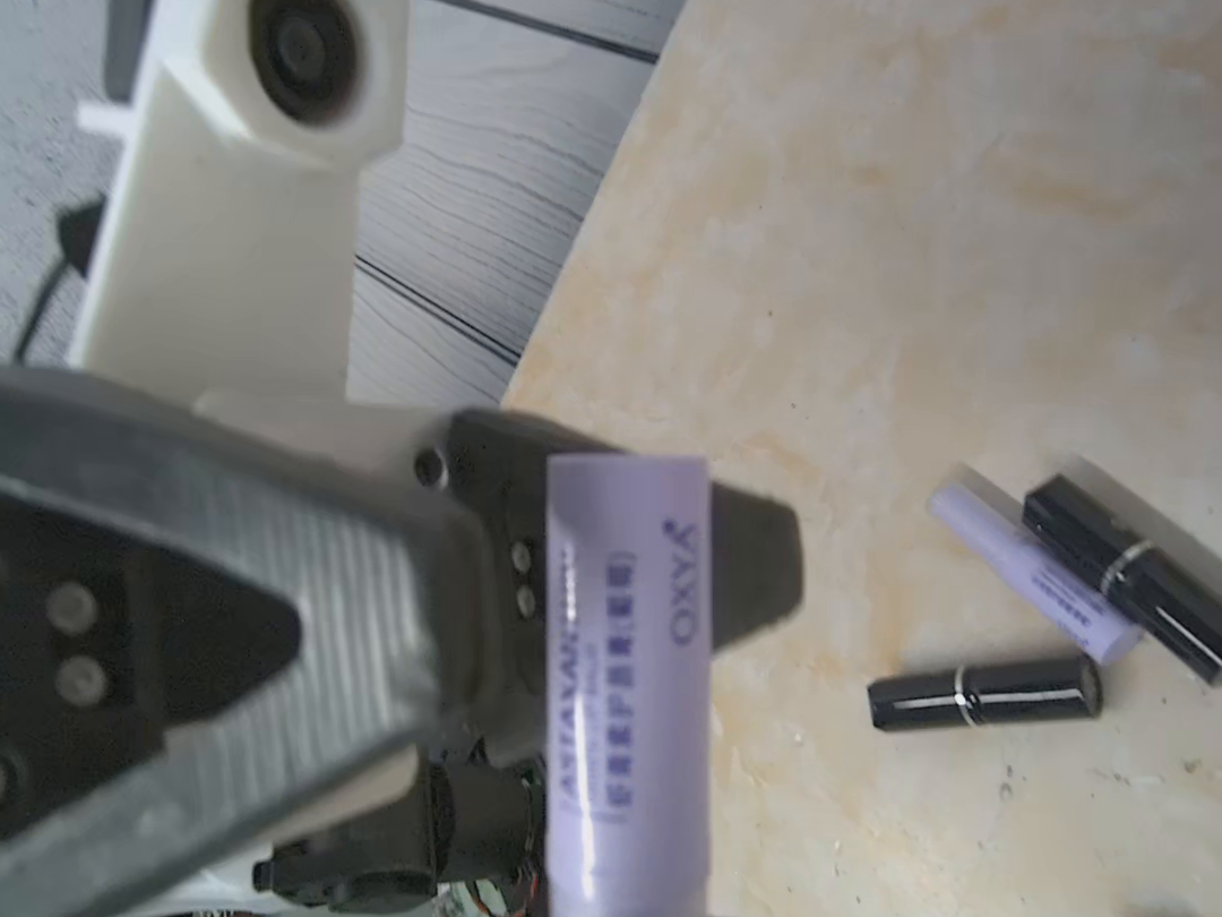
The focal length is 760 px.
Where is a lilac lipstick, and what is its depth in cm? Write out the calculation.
Pixel: (625, 730)
Edges: (547, 799), (709, 800)
Size in pixels = sqrt((709 - 547)**2 + (800 - 799)**2) = 162 px
True size ~ 1.6 cm
Depth = focal length * true size / size in pixels = 760 * 1.6 / 162 = 7.5 cm
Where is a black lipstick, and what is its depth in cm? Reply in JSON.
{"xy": [1144, 576], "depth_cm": 23.1}
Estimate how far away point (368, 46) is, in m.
0.122
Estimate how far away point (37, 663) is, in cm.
8.4
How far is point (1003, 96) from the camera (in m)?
0.313
